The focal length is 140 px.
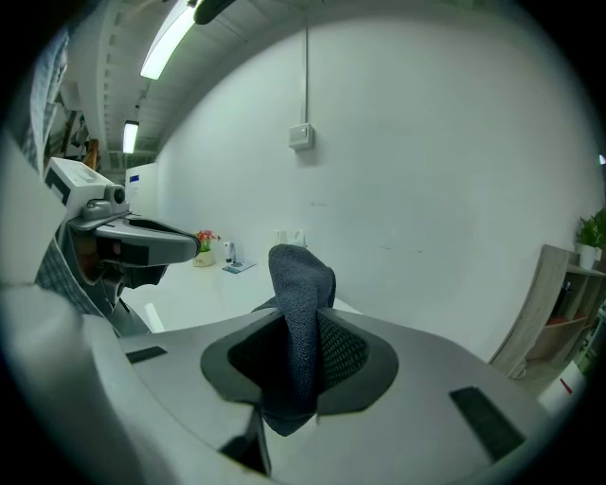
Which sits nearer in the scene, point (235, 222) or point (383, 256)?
point (383, 256)

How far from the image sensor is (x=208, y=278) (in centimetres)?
55.9

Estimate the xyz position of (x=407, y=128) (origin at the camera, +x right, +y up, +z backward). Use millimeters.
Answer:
(341, 365, -329)

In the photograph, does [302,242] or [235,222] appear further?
[235,222]

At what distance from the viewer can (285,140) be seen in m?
0.54

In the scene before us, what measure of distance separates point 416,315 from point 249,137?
1099 mm

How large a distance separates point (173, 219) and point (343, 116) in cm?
198.9

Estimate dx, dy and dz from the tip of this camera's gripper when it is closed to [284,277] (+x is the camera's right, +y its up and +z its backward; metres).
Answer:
(-0.008, 0.023, -0.009)

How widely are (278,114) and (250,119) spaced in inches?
7.85

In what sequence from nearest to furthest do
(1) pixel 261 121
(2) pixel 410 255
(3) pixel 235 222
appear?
(2) pixel 410 255
(1) pixel 261 121
(3) pixel 235 222

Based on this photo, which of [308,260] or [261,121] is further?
[261,121]

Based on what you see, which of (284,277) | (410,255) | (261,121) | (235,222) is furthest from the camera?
(235,222)

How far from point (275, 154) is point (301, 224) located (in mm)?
341

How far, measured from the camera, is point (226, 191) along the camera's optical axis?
0.78m

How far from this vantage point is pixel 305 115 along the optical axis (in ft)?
1.55

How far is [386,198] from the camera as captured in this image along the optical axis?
0.41m

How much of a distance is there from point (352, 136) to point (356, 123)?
0.06 metres

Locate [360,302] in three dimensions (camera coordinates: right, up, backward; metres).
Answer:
(0.225, -0.241, -0.510)

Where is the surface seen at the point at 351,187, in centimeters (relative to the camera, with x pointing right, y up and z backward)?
(16.9, 18.4, -45.9)

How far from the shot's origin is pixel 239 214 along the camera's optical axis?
2.468 feet

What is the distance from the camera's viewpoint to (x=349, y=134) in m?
0.42

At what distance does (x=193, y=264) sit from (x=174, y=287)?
23.7 cm

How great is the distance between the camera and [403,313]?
432mm

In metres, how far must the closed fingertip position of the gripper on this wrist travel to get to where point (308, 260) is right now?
0.04

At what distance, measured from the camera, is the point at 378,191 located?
16.57 inches

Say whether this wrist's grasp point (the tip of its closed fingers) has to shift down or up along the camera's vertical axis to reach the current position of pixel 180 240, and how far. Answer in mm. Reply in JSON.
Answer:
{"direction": "up", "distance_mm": 54}

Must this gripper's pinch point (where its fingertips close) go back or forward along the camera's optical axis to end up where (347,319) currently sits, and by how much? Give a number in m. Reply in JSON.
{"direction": "back", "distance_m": 0.024}
